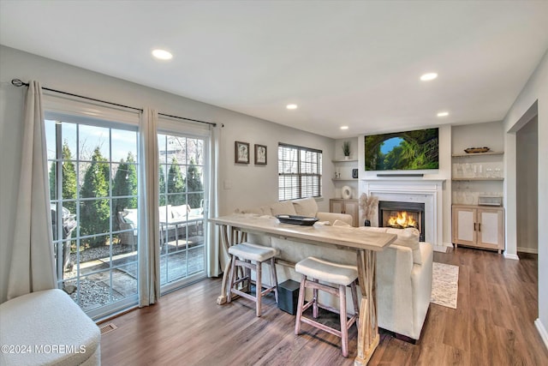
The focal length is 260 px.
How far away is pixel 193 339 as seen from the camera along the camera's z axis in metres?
2.27

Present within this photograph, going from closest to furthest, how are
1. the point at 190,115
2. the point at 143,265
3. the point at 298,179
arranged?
1. the point at 143,265
2. the point at 190,115
3. the point at 298,179

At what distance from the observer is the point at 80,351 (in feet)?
4.93

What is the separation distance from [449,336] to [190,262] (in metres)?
2.99

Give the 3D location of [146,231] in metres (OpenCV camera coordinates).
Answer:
(-1.40, 0.53, 2.85)

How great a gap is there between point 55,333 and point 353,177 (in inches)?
243

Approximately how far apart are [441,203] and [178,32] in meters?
5.46

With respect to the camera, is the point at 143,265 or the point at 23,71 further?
the point at 143,265

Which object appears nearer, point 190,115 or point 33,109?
point 33,109

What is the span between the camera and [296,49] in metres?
2.06

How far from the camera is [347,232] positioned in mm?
2219

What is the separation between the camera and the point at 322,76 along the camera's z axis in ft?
8.66

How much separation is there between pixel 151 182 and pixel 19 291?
1.36 m

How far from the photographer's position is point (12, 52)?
2064 mm

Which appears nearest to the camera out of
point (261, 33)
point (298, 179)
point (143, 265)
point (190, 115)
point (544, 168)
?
point (261, 33)

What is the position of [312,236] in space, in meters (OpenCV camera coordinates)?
(0.33, 0.45, 2.18)

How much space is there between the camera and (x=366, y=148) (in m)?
6.11

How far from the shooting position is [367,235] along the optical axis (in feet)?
6.91

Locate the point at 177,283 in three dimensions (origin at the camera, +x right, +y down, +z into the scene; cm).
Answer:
(-125, 130, 336)

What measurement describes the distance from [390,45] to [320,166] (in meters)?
4.49

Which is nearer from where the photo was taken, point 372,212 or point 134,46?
point 134,46

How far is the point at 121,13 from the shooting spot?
5.28 ft

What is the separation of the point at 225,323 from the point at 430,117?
450 centimetres
